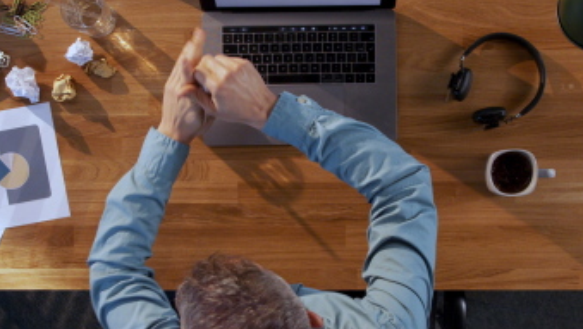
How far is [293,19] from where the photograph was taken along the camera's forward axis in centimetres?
122

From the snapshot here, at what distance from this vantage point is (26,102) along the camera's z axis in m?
1.30

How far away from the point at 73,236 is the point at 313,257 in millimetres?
507

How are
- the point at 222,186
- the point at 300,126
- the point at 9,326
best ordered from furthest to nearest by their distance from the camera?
the point at 9,326 → the point at 222,186 → the point at 300,126

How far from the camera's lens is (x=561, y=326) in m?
1.92

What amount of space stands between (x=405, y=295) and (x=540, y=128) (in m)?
0.49

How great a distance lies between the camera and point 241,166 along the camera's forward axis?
4.14 ft

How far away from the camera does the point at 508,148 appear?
123cm

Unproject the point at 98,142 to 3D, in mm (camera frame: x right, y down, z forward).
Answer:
(-402, -46, 1290)

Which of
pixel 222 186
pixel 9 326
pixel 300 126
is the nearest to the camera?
pixel 300 126

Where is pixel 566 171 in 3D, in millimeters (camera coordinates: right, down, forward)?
(564, 14, 1218)

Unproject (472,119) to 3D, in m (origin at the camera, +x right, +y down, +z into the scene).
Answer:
(0.37, -0.09, 1.23)

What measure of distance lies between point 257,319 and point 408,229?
1.13ft

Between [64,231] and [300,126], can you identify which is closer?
[300,126]

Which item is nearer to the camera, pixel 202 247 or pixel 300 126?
pixel 300 126

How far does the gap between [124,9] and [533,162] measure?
88 cm

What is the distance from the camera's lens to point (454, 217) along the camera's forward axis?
4.04 feet

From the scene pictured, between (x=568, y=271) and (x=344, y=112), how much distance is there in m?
0.57

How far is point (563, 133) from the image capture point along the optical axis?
48.1 inches

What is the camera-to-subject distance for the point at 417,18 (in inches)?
49.3

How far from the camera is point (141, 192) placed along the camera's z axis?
108 cm

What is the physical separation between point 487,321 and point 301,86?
1154mm

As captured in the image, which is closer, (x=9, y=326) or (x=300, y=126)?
(x=300, y=126)
